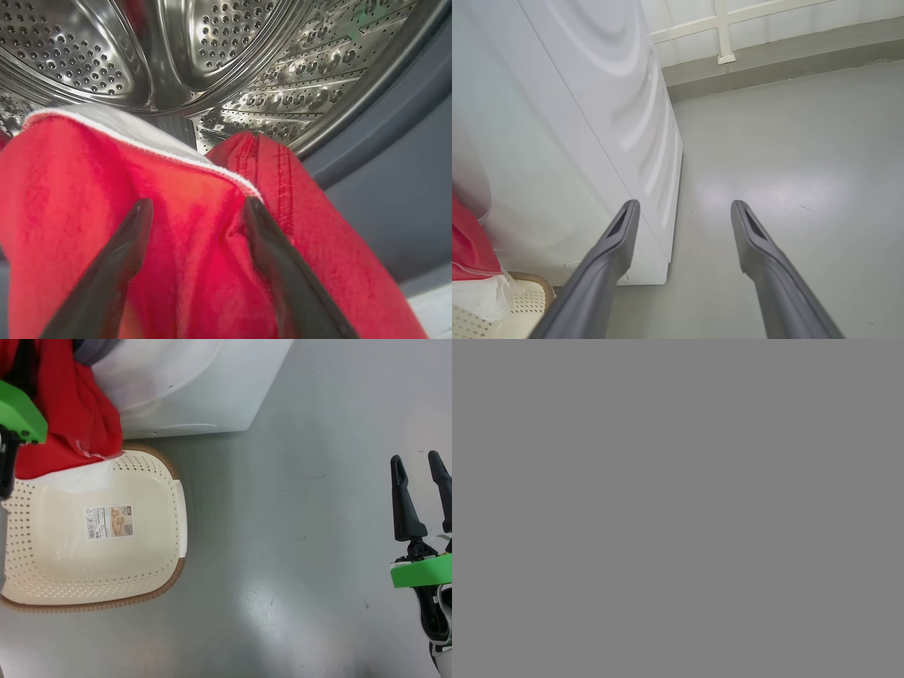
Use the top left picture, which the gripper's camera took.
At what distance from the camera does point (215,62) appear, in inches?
13.5 in or so.
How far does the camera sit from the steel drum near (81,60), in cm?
About 30.3 cm.
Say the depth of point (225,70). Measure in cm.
Around 34.9 cm.
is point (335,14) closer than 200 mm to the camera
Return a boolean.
false
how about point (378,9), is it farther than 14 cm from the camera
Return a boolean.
true
